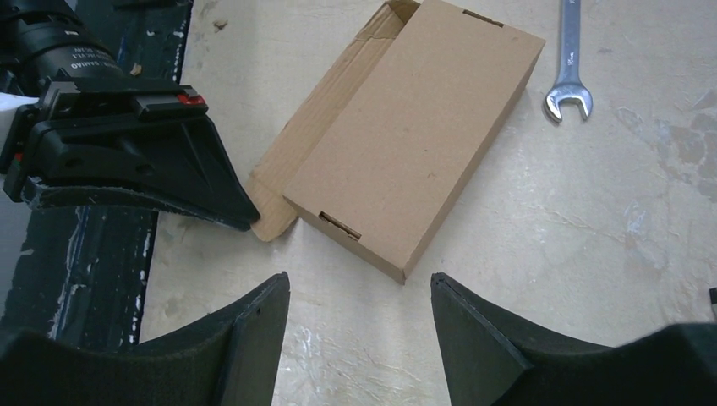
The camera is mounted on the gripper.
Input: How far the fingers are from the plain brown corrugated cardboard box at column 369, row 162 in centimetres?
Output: about 9.8 centimetres
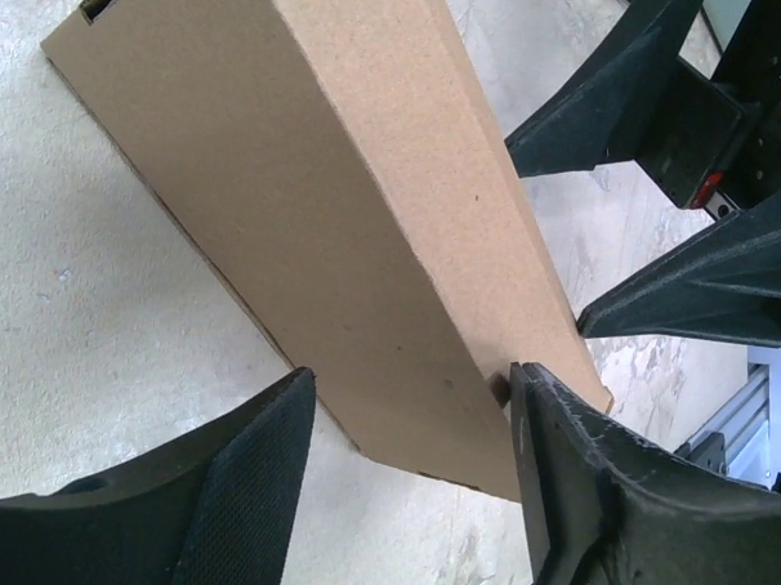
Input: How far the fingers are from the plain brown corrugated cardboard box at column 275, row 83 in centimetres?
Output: about 7.9 centimetres
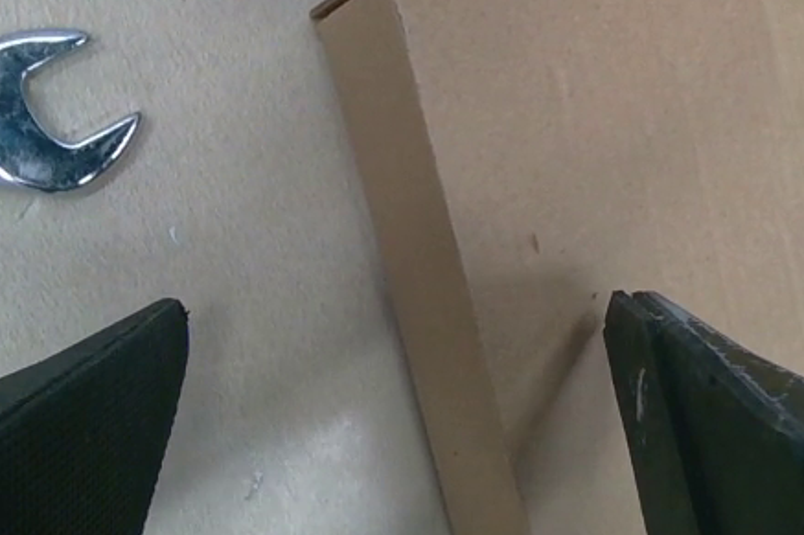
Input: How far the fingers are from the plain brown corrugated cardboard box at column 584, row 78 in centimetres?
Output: about 5.7 centimetres
